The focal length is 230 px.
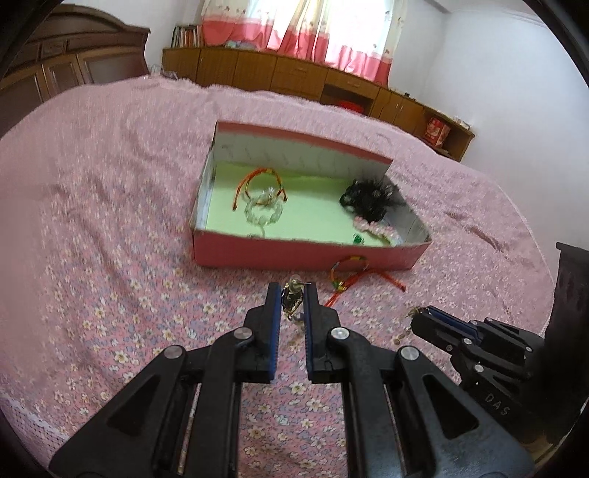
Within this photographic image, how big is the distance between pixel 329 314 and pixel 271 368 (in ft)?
0.119

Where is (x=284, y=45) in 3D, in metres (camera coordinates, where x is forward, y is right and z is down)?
(1.763, -0.072, -1.990)

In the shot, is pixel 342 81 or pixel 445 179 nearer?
pixel 445 179

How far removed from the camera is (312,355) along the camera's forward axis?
71mm

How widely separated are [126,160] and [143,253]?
207 mm

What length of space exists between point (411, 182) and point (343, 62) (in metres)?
2.299

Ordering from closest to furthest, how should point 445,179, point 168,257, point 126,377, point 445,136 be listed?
point 126,377, point 168,257, point 445,179, point 445,136

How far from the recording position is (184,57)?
146.9 cm

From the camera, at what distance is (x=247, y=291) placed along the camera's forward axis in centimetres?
19.8

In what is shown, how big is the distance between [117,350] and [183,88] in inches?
46.06

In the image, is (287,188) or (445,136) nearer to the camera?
(287,188)

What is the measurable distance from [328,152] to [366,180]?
86 mm

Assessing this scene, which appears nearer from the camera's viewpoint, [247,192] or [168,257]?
[168,257]

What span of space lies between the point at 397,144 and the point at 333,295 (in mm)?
598

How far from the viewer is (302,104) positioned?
1004 millimetres

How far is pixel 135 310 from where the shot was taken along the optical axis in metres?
0.146

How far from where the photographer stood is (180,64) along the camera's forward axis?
1502 mm

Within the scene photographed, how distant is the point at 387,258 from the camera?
0.771 ft

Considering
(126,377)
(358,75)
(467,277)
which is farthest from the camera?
(358,75)

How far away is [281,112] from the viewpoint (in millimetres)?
565

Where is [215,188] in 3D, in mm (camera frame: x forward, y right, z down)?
(288, -102, -63)

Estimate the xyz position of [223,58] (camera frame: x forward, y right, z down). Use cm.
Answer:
(156.0, -62.8, -164.3)

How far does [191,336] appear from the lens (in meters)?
0.154
